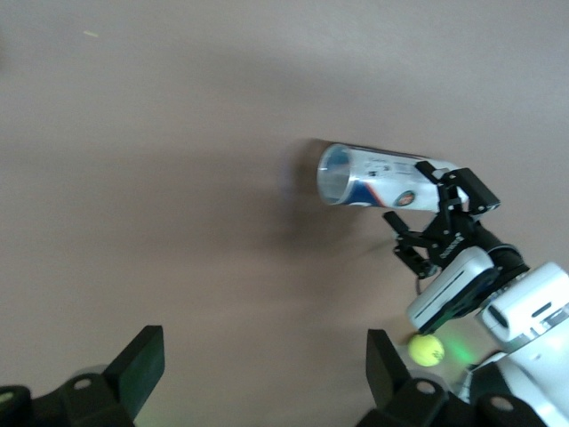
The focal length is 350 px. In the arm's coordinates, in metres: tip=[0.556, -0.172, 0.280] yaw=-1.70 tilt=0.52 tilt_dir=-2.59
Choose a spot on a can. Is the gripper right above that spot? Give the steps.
Can: at (356, 175)
Spot straight below the gripper: (194, 165)
Offset right in the picture ≈ 0.172 m
Offset up in the picture ≈ -0.012 m
Picture right, in the arm's axes = (cos(yaw), sin(yaw)) = (cos(-1.70), sin(-1.70)) = (-0.129, -0.992)
Picture up, in the arm's axes = (-sin(yaw), cos(yaw)) = (0.992, -0.129)
Move = offset right · picture right + offset up · picture up = 0.172 · (-0.129, -0.992) + (-0.012) · (0.992, -0.129) = (-0.034, -0.169) m
Goal = tip + move = (0.556, -0.172) + (-0.034, -0.169) = (0.522, -0.341) m
Length of the move = √((-0.034)² + (-0.169)²) = 0.172 m
Lined up (within 0.02 m)? 0.172 ≥ 0.02, so no
